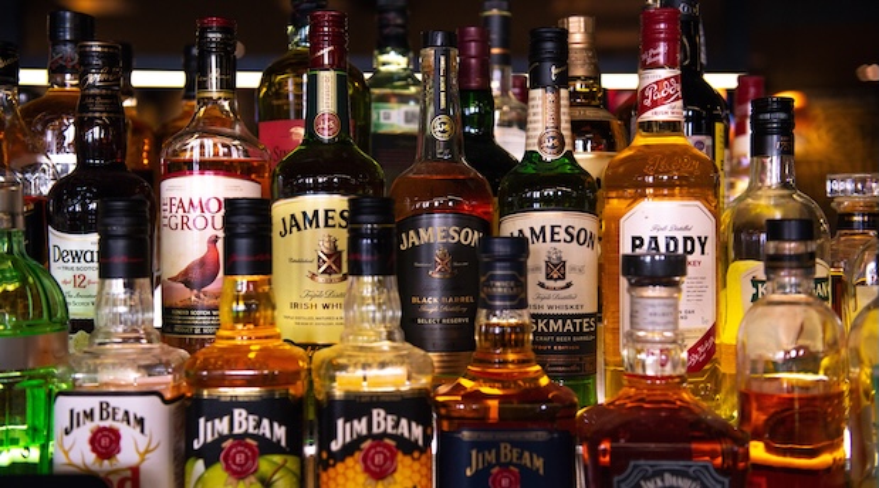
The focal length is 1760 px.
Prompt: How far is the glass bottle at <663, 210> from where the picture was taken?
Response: 121.5 cm

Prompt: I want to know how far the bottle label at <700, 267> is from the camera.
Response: 122.4 cm

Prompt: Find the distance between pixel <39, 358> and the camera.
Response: 117.4 cm

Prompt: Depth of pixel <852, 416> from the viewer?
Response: 118.3 cm

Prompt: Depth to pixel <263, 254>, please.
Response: 112.4 cm

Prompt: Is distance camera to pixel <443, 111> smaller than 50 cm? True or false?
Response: false

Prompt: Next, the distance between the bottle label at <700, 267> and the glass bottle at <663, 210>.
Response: 4.8 cm

